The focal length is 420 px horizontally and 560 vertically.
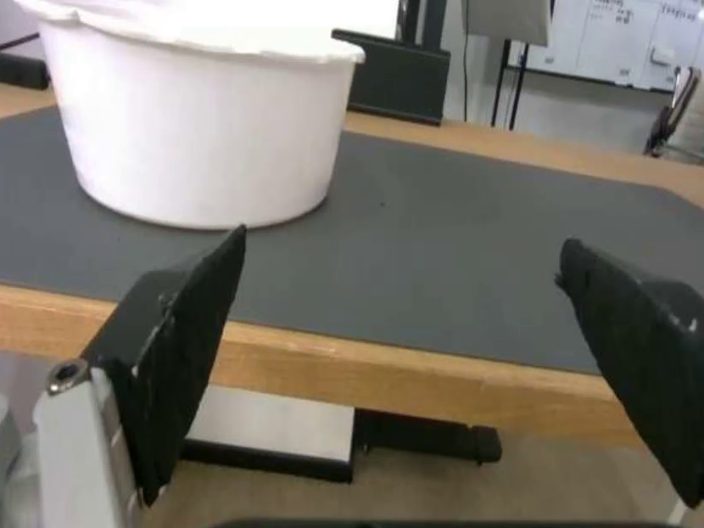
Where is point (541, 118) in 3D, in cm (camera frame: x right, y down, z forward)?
(139.1, -80.1, 294.2)

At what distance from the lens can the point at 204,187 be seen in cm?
25.8

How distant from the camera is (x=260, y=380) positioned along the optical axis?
21.4cm

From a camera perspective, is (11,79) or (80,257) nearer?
(80,257)

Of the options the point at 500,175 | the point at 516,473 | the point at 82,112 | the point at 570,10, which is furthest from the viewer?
the point at 570,10

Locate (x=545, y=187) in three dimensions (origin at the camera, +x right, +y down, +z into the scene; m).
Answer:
(0.231, -0.069, 0.479)

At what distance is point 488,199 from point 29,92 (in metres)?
0.536

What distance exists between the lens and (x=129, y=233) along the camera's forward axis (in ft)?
0.868

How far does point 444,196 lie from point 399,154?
0.379 feet

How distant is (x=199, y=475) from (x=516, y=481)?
0.902 metres

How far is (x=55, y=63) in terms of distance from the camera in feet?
0.820

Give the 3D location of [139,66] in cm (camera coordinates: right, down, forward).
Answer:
(-11.4, -8.0, 22.4)

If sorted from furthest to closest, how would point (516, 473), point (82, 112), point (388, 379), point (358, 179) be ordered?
point (516, 473)
point (358, 179)
point (82, 112)
point (388, 379)

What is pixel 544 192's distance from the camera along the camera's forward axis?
0.465m

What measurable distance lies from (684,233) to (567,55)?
2.664 meters

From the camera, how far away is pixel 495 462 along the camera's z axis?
1261 millimetres

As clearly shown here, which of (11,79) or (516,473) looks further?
(516,473)

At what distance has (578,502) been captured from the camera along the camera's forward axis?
119.2 cm

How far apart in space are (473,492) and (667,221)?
35.76 inches

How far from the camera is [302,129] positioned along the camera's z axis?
27.1cm

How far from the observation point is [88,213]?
0.277m

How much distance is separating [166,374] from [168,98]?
0.585 feet

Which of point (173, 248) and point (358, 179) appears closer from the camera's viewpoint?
point (173, 248)
